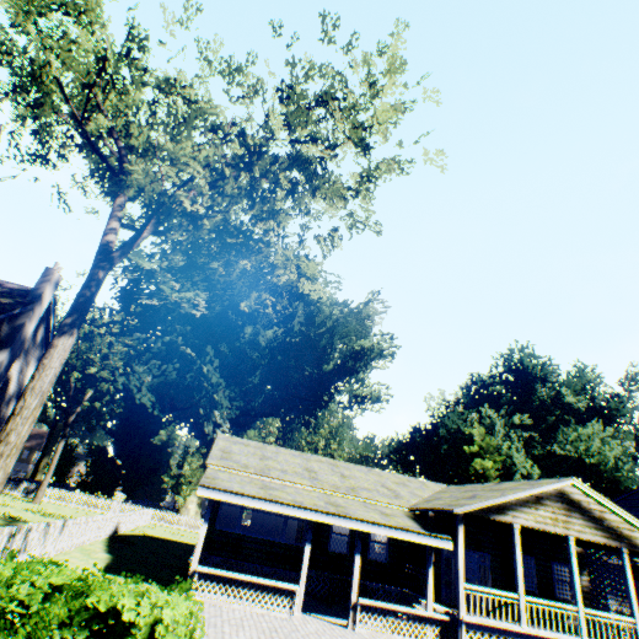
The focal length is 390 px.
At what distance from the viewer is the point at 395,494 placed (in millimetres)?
22040

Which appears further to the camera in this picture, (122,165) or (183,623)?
(122,165)

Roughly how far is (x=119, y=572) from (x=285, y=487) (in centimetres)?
727

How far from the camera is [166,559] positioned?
21.0 meters

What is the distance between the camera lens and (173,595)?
575cm

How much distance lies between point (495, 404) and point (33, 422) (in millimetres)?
57222

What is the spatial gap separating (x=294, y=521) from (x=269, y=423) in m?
48.3

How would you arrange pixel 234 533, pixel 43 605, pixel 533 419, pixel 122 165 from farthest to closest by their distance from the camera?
pixel 533 419 > pixel 234 533 > pixel 122 165 > pixel 43 605

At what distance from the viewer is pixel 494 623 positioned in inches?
620

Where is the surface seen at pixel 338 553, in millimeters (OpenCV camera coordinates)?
(847, 11230, 20008)

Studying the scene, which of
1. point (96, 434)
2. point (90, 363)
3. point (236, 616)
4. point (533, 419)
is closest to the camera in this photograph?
point (236, 616)

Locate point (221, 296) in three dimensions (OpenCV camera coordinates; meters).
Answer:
(-12.14, -2.91, 47.81)

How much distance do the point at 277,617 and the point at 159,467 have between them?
4965cm

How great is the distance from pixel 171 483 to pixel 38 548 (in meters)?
31.1

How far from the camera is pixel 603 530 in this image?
60.2 ft

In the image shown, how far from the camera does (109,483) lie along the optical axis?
53.1m

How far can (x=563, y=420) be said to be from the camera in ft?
172

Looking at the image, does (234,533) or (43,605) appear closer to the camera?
(43,605)

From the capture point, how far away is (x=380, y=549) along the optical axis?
4239 cm

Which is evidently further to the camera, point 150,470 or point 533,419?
point 150,470

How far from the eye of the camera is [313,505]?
16263 millimetres

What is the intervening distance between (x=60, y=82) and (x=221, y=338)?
121ft

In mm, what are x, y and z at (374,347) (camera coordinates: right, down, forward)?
(6265, 3086, 46783)
